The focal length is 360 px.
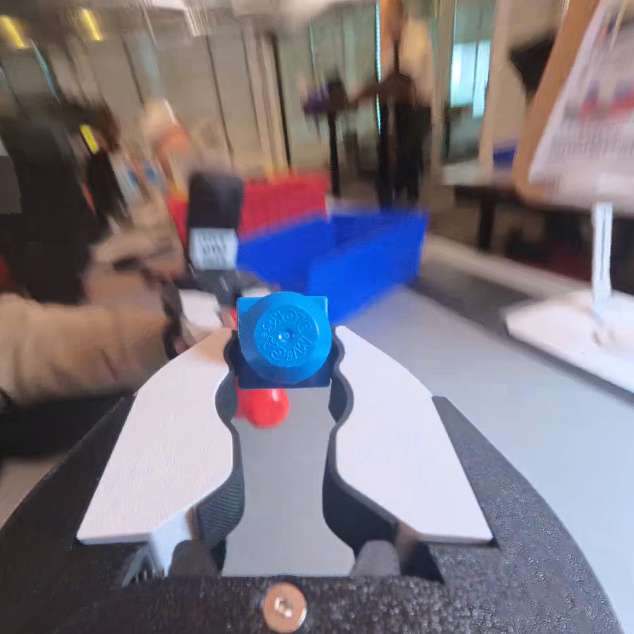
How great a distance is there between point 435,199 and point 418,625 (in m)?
5.26

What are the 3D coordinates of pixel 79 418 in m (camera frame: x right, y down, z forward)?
(-0.252, 0.108, 0.350)

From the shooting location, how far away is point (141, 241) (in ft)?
3.46

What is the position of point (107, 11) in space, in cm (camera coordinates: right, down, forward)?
(-255.0, -363.5, 455.3)

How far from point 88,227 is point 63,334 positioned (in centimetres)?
116.4

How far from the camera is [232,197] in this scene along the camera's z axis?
0.30 m

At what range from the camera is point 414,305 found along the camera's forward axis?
55.4 cm

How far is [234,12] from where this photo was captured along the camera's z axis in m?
4.91

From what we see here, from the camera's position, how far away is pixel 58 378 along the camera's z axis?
1.230 feet

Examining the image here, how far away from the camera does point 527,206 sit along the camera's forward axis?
6.555 feet

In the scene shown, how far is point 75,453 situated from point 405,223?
1.845 ft

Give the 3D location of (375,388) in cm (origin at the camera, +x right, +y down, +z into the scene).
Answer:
(1.5, 2.0, 9.7)

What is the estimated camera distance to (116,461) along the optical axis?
2.72 inches

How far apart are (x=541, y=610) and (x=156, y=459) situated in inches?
2.78

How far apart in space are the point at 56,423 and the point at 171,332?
186mm

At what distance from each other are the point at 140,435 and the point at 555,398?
37.8 centimetres

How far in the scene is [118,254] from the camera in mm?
885

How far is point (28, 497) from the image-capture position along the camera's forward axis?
0.06 m
